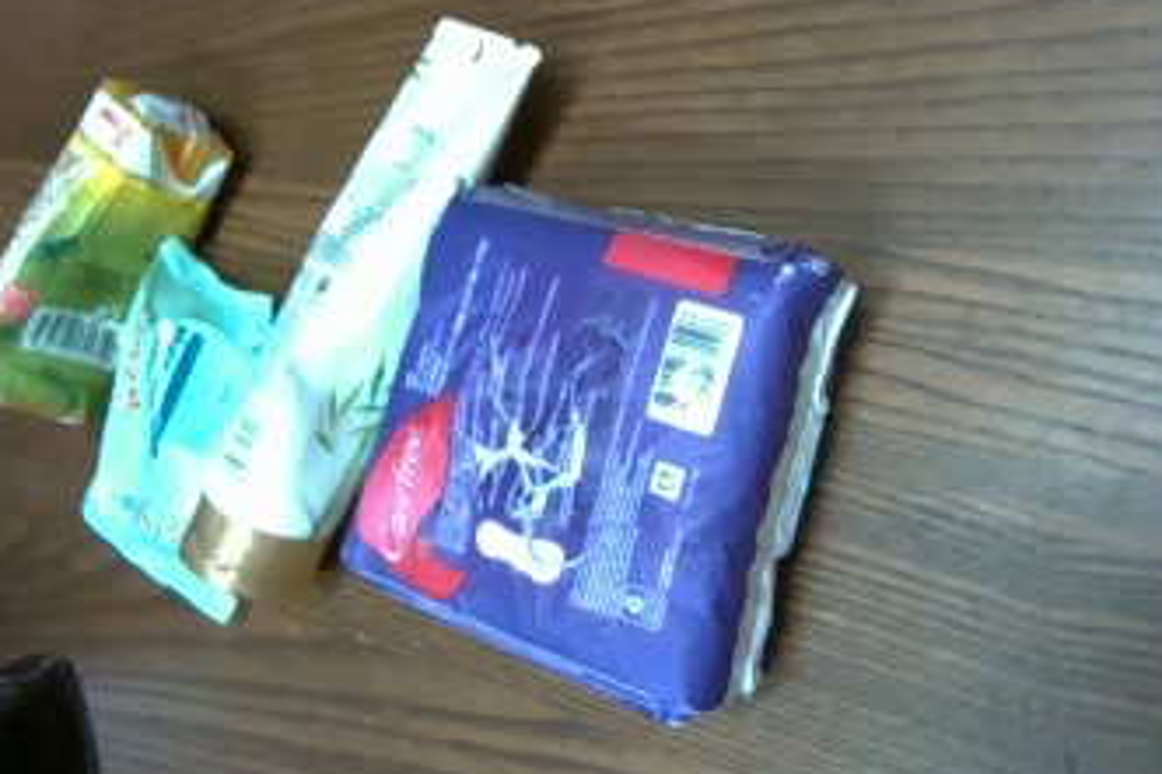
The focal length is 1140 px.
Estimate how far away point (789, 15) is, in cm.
36.1
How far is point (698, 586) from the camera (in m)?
0.293
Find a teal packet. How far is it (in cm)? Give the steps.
Pixel: (197, 327)
Endpoints: (158, 579), (196, 259)
Span in pixels = sqrt((196 - 158)**2 + (579 - 259)**2) = 322 px
Actual span ~ 12.6 cm
Distance = focal length * actual span / span in pixels = 1140 * 12.6 / 322 = 44.6 cm
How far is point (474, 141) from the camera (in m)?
0.375
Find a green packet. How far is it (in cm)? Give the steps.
Pixel: (134, 180)
Endpoints: (11, 406), (174, 104)
Span in pixels = sqrt((174 - 11)**2 + (406 - 104)**2) = 343 px
Actual span ~ 13.4 cm
Distance = focal length * actual span / span in pixels = 1140 * 13.4 / 343 = 44.5 cm
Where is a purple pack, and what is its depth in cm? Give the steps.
Pixel: (593, 460)
Endpoints: (538, 661), (653, 217)
Span in pixels = sqrt((653 - 538)**2 + (661 - 217)**2) = 459 px
Actual span ~ 12.7 cm
Distance = focal length * actual span / span in pixels = 1140 * 12.7 / 459 = 31.5 cm
